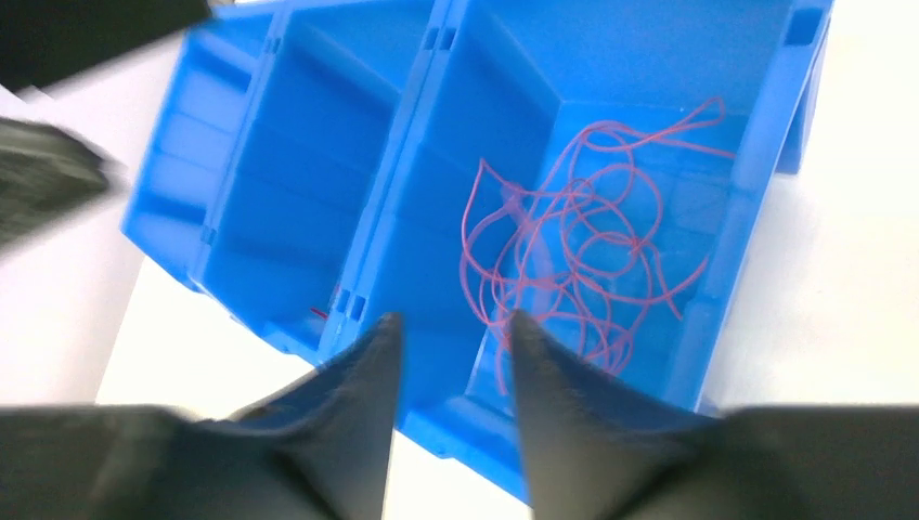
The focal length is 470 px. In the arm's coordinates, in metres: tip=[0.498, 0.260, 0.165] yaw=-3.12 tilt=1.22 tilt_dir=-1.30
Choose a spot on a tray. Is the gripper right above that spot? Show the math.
Tray: at (303, 174)
Going straight down, the gripper lands at: (597, 348)
Error right in the image ~ -0.187 m
Error up in the image ~ 0.132 m
Image right, in the arm's axes = (cos(yaw), sin(yaw)) = (cos(-3.12), sin(-3.12)) = (-1.000, -0.022)
Image up, in the arm's axes = (-sin(yaw), cos(yaw)) = (0.022, -1.000)
Move = error right * image right + error up * image up = -0.187 * (-1.000, -0.022) + 0.132 * (0.022, -1.000) = (0.190, -0.128) m
Target = tip + move = (0.498, 0.260) + (0.190, -0.128) = (0.688, 0.132) m
Distance to move = sqrt(0.190**2 + (-0.128)**2) = 0.229 m
Lined up (within 0.02 m)? 0.229 >= 0.02, so no
